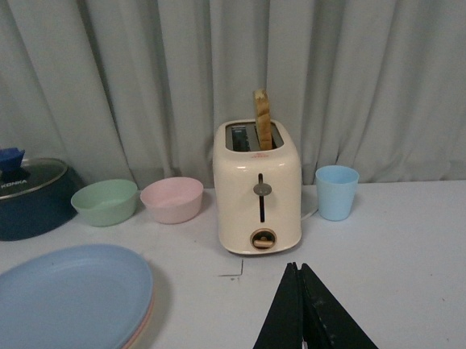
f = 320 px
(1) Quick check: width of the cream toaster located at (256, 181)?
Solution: I'd say 12.5 centimeters.
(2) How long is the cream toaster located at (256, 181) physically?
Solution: My estimate is 20.0 centimeters.
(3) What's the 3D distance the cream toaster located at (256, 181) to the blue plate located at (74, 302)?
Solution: That's roughly 29.4 centimeters.
